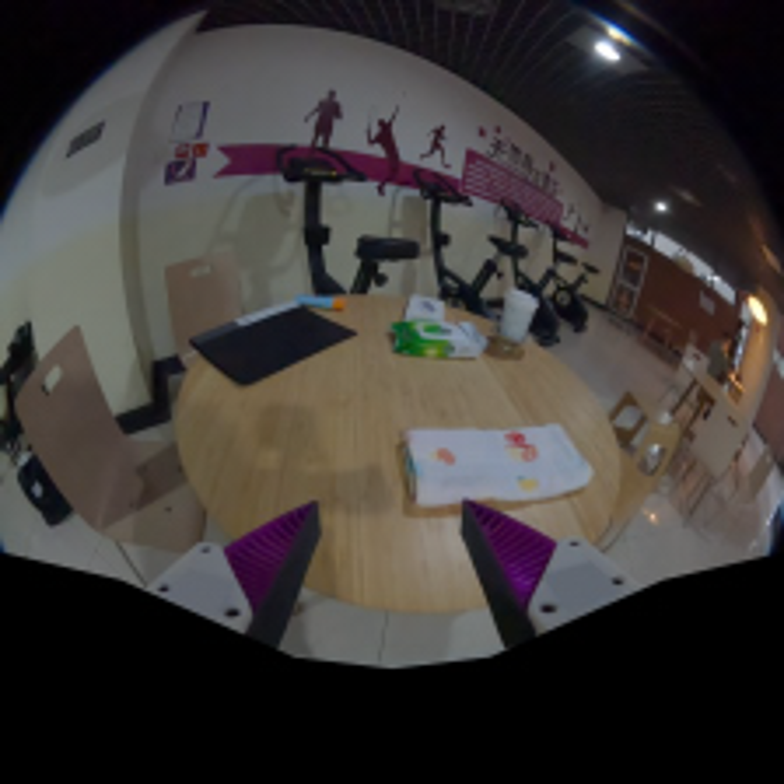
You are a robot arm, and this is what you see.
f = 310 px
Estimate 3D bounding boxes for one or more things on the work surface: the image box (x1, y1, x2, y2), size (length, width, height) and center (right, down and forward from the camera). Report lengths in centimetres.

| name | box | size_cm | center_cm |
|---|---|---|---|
| folded white towel | [406, 424, 592, 508] | [28.6, 12.8, 2.4] | [16.0, 10.4, 40.7] |

